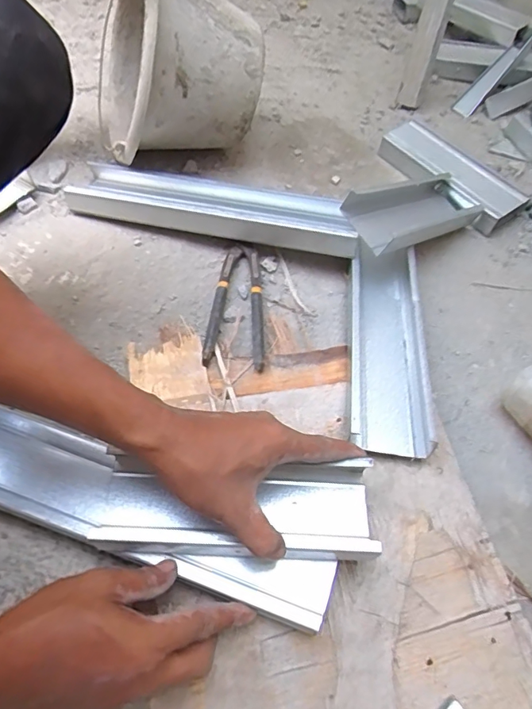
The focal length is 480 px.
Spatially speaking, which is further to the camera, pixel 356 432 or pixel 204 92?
pixel 204 92

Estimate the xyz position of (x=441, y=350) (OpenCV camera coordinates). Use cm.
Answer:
(20.7, -0.5, 56.0)

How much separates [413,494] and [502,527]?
9.2 centimetres

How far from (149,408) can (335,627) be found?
235 millimetres

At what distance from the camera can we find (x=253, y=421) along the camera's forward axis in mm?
355

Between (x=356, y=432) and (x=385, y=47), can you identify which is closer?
(x=356, y=432)

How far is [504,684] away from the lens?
1.209 ft

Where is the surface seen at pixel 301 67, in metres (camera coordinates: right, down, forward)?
(0.065, -0.531, 0.883)

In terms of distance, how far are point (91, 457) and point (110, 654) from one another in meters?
0.17

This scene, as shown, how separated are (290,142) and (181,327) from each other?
40.3 centimetres

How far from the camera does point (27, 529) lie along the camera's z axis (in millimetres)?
418

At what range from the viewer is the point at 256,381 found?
504 mm

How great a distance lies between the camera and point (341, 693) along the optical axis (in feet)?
1.18

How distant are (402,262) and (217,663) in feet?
1.53

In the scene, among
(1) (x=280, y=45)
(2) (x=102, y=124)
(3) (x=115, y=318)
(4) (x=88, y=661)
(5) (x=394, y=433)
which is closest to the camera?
(4) (x=88, y=661)

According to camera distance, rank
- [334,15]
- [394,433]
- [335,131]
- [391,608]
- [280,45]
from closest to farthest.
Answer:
[391,608]
[394,433]
[335,131]
[280,45]
[334,15]

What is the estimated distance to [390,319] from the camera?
55.9 centimetres

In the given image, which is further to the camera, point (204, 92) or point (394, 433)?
point (204, 92)

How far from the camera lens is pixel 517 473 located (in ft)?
1.57

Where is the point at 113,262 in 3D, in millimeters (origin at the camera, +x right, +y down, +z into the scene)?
(-192, -116, 598)

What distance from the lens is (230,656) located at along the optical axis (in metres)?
0.37

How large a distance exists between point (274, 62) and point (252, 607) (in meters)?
0.91

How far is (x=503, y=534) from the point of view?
0.45 metres
